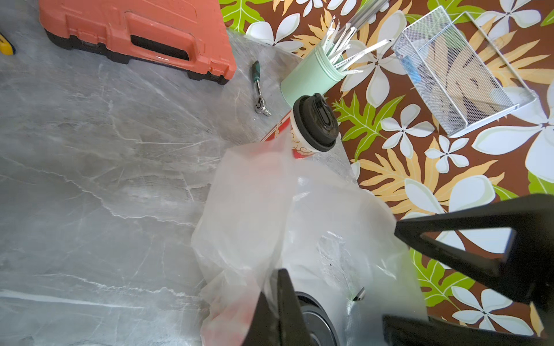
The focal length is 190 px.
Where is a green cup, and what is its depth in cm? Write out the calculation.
Location: (314, 76)
Endpoints: (284, 98), (330, 61)
Size in pixels = sqrt((330 - 284)^2 + (98 - 61)^2) = 59 px
Real size ≈ 15.1 cm
Distance from the camera = focal length * real size / size in pixels = 190 * 15.1 / 59 = 48.6 cm
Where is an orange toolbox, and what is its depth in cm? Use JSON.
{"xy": [170, 33], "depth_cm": 32.8}
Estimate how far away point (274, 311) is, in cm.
6.8
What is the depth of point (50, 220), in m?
0.213
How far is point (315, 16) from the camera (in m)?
0.609
